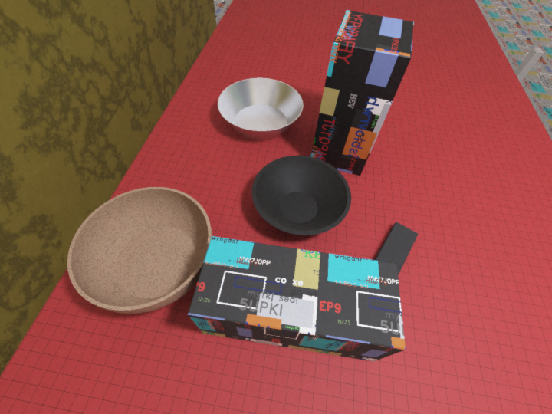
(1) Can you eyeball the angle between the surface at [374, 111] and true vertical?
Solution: 0°
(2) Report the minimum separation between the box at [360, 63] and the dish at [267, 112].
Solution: 1 inch
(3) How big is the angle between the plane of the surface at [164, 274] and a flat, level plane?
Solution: 0°
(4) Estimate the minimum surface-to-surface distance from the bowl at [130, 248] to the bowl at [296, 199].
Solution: 2 inches
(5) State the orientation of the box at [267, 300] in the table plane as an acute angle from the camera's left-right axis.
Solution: 8°
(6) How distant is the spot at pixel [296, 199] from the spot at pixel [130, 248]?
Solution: 7 inches
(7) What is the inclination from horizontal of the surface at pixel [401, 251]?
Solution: 0°
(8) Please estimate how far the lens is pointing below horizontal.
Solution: 56°
